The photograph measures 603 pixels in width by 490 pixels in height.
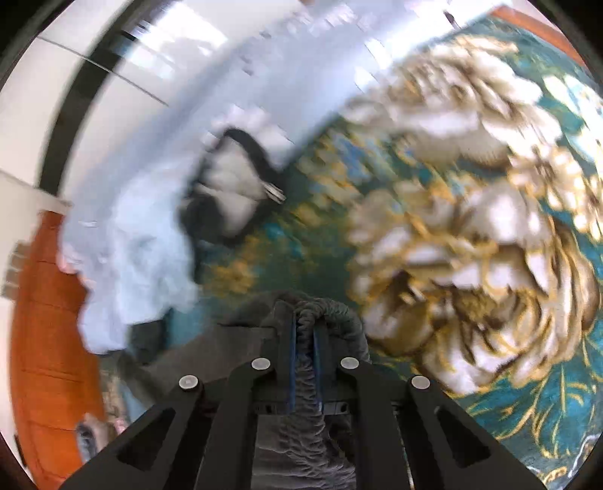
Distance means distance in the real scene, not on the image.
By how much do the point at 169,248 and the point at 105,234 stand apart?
0.684m

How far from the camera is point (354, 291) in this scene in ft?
0.625

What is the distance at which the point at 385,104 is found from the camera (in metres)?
0.226

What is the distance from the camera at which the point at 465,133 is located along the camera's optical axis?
160 mm

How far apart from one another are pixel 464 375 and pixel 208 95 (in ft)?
3.251

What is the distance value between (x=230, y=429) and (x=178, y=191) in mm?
306

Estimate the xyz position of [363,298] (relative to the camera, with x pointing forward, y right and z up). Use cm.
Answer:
(18.4, 5.2, -3.3)

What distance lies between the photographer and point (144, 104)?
2.866 feet

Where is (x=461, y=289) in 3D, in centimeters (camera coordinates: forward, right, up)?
(13.9, 11.7, -2.2)

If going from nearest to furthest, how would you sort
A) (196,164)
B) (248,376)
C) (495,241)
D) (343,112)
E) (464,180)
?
(248,376) → (495,241) → (464,180) → (343,112) → (196,164)

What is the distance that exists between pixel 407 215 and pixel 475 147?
10.3cm

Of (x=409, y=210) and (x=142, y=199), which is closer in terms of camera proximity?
(x=409, y=210)

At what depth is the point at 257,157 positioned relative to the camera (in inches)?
10.76

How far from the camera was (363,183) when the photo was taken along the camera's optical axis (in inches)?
8.48

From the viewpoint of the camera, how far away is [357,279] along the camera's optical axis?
192mm

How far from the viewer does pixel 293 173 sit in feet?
0.915

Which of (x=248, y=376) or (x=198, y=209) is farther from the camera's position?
(x=198, y=209)

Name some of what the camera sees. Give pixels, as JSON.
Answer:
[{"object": "carpet", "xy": [508, 395]}]
